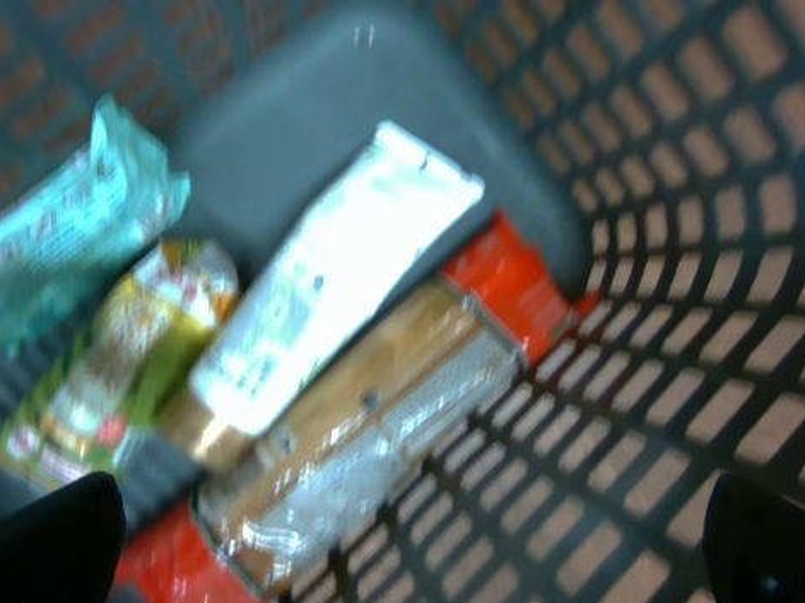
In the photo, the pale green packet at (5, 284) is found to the left of the gripper.
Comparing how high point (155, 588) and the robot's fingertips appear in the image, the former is lower.
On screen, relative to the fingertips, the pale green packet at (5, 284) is higher.
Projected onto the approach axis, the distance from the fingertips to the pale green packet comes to 15.1 centimeters.
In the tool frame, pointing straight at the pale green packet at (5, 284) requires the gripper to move down.
